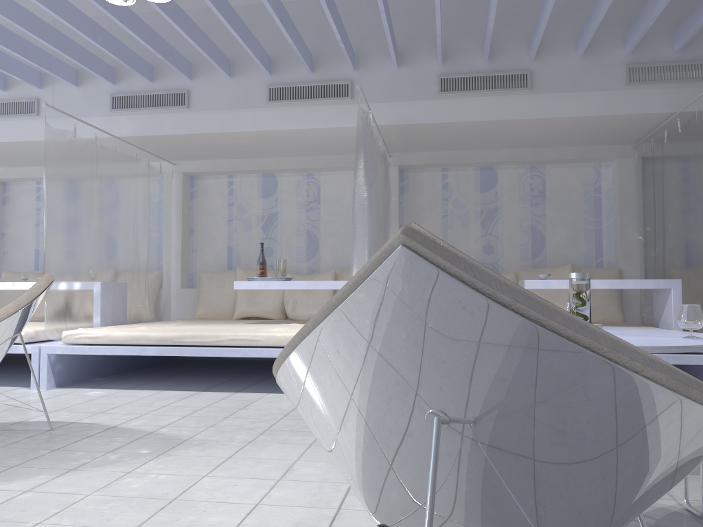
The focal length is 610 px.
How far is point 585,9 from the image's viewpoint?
467 cm

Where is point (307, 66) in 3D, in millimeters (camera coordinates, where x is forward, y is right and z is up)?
(4830, -351, 1566)

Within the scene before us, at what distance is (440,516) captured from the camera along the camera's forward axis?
1051 millimetres

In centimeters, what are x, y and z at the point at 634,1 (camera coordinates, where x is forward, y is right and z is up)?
(461, 215, 199)

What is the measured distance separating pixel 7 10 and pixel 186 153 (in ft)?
6.82

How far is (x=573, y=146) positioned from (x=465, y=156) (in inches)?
38.5

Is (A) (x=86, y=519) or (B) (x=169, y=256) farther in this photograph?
(B) (x=169, y=256)

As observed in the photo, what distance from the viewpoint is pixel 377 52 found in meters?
4.92

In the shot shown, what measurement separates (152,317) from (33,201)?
2267 millimetres

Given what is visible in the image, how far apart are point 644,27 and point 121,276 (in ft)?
14.5

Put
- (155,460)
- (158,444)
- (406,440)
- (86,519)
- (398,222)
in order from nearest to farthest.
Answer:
(406,440) < (86,519) < (155,460) < (158,444) < (398,222)

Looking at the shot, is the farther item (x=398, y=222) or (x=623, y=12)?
(x=398, y=222)

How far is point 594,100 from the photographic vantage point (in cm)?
463

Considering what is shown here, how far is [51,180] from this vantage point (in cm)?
425

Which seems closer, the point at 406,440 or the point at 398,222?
the point at 406,440

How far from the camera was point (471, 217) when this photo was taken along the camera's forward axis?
5.92 m

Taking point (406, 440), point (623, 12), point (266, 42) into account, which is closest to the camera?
point (406, 440)

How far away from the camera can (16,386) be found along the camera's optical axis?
4.28 meters

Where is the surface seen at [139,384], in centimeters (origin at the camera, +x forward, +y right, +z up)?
(437, -152, -87)

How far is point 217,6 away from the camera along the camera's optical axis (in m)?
3.88

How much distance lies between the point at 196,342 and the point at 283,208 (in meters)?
2.49

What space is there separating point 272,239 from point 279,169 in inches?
28.1

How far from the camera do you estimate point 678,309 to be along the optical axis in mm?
4261
